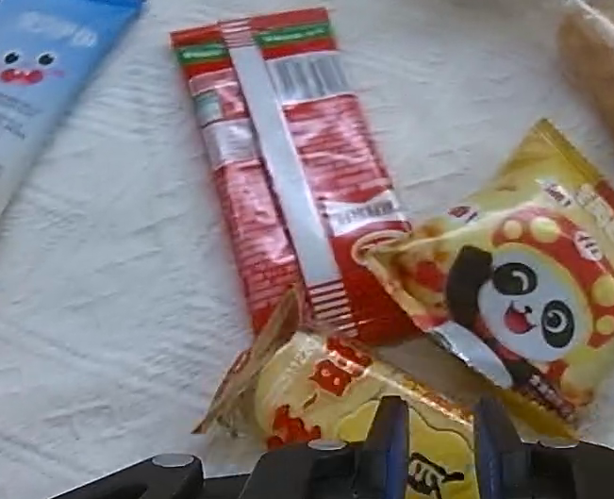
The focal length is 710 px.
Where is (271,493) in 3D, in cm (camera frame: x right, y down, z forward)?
(-0.5, 3.1, 8.7)

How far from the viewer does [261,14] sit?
0.292 m

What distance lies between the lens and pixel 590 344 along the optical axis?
20.2 cm

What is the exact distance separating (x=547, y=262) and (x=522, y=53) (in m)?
0.126

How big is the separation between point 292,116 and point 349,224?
49 mm

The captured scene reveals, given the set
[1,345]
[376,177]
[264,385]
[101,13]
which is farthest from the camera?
[101,13]

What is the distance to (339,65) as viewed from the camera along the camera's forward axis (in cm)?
27.0

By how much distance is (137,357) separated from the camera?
219mm

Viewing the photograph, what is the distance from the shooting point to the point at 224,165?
24.3 centimetres

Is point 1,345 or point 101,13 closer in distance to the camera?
point 1,345

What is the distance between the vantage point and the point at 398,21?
29.5 cm

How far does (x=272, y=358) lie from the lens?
0.197 meters

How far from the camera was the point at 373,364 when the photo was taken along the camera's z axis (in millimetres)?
183

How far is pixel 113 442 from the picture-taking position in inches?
8.09

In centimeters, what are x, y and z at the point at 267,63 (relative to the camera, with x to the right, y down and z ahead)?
(-1.7, -7.1, 26.6)

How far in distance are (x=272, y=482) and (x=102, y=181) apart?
180 millimetres

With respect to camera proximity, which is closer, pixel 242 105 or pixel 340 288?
pixel 340 288

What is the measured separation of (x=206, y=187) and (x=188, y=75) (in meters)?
0.046

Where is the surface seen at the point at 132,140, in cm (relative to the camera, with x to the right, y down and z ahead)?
(-6.6, -4.0, 25.6)

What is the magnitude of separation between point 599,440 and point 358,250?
0.102 metres

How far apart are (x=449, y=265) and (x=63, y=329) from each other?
12.6cm

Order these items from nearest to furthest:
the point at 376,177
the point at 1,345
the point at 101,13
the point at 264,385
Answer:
the point at 264,385, the point at 1,345, the point at 376,177, the point at 101,13

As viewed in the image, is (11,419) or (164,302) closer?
(11,419)
